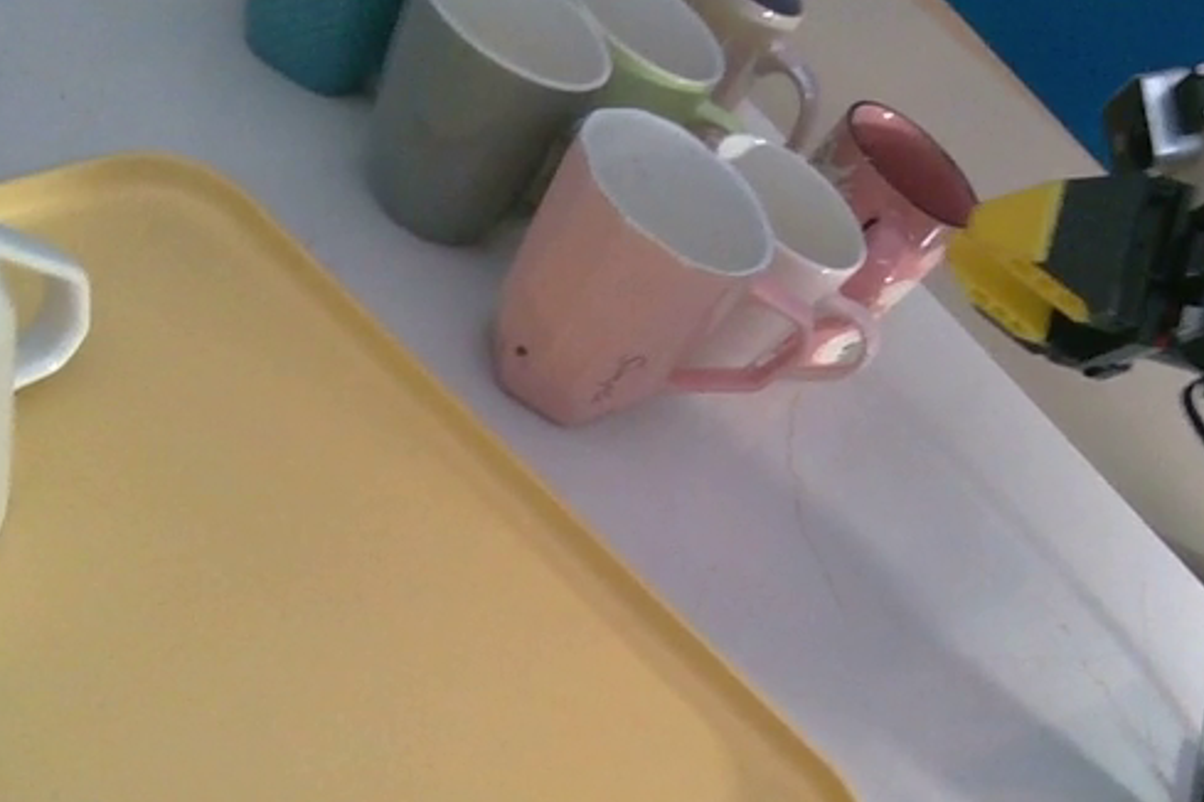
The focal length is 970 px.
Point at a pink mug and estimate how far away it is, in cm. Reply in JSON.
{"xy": [909, 193], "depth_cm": 49.2}
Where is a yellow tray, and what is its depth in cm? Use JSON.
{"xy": [279, 618], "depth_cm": 30.0}
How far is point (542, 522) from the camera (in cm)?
37.7
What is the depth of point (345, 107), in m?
0.45
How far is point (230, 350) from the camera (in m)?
0.34
